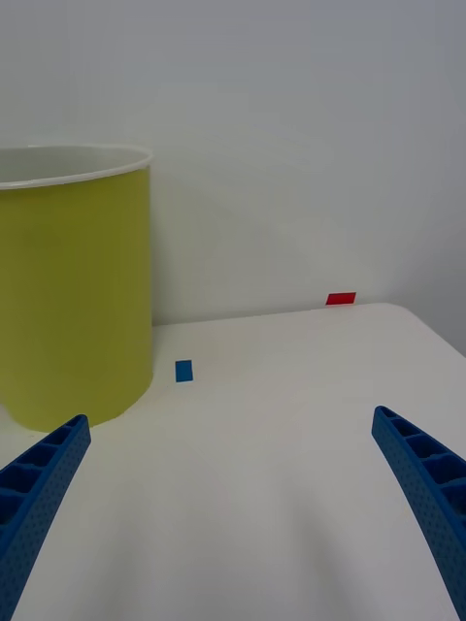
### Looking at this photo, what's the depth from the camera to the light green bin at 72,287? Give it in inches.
Looks like 10.7 in.

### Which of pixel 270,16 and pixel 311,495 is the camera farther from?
Probably pixel 270,16.

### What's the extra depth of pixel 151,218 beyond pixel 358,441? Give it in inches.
3.9 in more distance.

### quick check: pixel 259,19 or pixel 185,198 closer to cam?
I'd say pixel 259,19.

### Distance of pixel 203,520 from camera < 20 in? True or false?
True.

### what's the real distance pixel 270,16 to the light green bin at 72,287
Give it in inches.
Looks like 12.6 in.

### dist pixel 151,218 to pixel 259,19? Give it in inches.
My estimate is 8.9 in.

